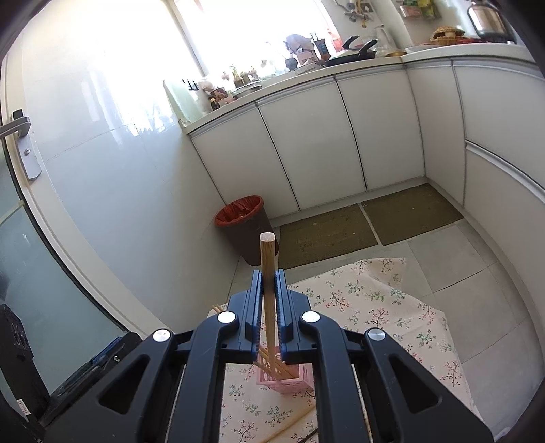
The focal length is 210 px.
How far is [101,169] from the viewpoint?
47.9cm

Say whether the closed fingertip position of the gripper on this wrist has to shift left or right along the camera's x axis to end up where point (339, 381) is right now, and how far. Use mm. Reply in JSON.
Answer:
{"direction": "right", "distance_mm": 19}

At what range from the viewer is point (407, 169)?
3.165ft

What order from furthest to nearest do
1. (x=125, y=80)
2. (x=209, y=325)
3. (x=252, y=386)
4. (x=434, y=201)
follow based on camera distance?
(x=434, y=201) > (x=125, y=80) > (x=252, y=386) > (x=209, y=325)

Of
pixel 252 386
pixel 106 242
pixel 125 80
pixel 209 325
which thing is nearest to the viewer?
pixel 209 325

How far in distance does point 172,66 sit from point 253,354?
4.846 ft

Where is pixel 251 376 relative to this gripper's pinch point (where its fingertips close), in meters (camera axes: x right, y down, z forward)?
(-0.039, 0.288, 0.235)

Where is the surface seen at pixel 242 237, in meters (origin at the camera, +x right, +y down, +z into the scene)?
(-0.126, 0.056, 0.979)

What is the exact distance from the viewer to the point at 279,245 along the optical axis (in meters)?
1.151

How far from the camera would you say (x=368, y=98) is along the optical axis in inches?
31.21

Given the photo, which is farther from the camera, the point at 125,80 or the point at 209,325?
the point at 125,80

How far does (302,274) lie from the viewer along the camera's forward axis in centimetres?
91.3

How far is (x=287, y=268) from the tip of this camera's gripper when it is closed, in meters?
0.875

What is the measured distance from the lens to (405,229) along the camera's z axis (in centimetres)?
84.4

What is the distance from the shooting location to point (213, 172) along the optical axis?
1.107 m

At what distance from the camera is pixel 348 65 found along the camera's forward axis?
70.6cm

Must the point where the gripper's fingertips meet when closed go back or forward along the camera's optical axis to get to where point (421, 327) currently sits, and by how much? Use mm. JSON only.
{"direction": "forward", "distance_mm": 167}

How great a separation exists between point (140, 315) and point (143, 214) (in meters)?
0.364

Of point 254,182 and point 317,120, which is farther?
point 254,182

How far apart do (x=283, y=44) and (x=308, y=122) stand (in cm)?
87.1

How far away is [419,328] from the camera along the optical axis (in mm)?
297

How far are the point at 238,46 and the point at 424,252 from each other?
179.7 centimetres

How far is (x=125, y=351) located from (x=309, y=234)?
41.34 inches

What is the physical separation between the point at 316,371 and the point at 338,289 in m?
0.440

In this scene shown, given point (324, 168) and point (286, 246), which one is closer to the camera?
point (324, 168)

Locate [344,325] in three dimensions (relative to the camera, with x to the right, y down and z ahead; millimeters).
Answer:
(159, 211, 388)

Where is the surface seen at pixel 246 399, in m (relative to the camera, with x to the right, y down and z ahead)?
(-0.047, 0.357, 0.320)
